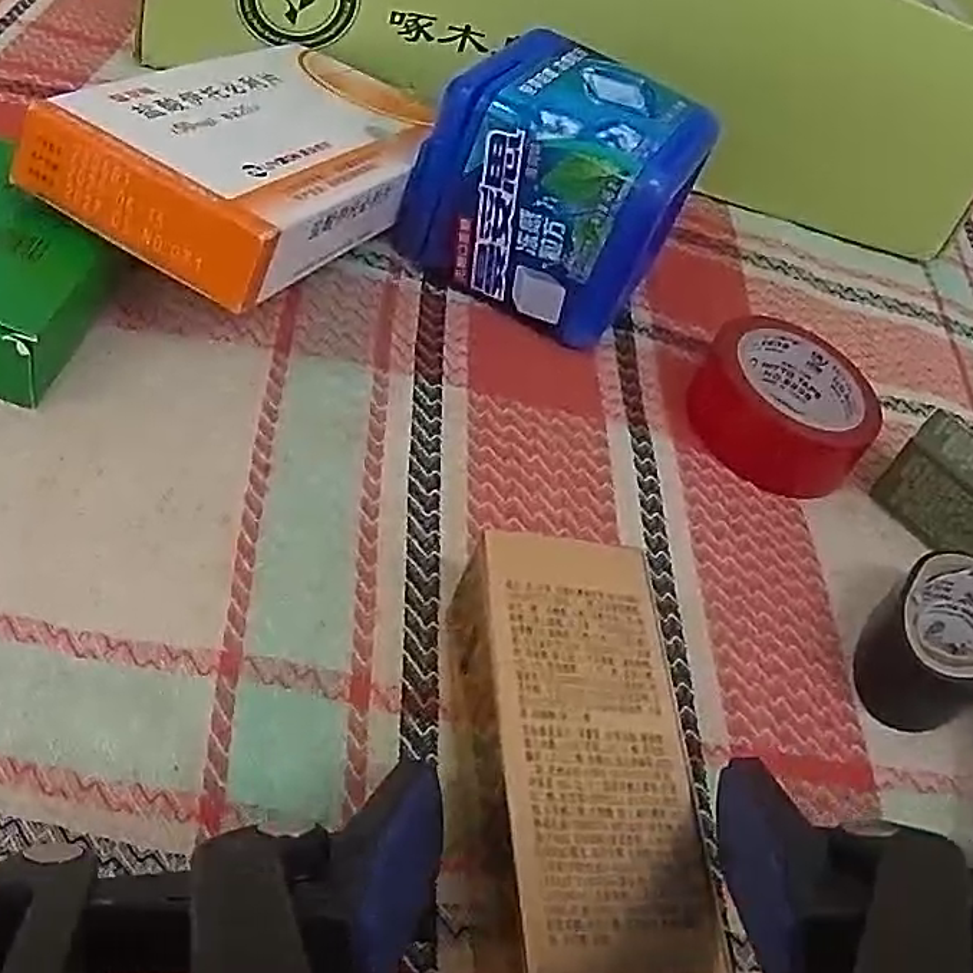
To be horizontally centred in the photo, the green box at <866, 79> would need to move left.
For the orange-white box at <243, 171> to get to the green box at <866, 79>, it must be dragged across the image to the right.
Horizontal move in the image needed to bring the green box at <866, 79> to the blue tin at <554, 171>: left.
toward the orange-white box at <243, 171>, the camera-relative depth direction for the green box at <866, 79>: closer
